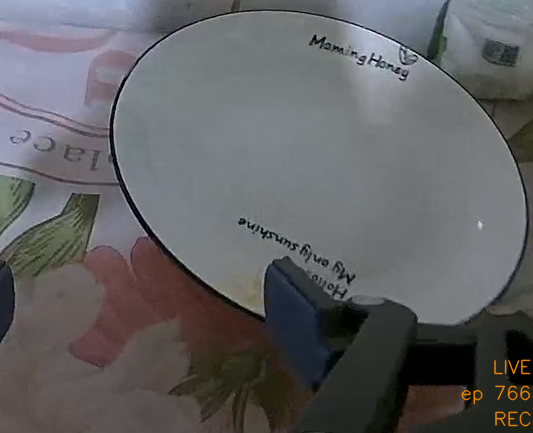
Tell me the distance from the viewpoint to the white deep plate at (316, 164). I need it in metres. 0.314 meters.
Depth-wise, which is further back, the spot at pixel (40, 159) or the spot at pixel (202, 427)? The spot at pixel (40, 159).
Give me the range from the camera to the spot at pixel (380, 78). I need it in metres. 0.341 meters.
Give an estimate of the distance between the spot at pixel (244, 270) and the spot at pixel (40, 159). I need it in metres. 0.109 meters.
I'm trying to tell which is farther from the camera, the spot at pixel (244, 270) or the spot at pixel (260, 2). The spot at pixel (260, 2).
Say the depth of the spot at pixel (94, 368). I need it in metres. 0.221 meters.
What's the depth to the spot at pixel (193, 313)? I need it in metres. 0.246 meters.
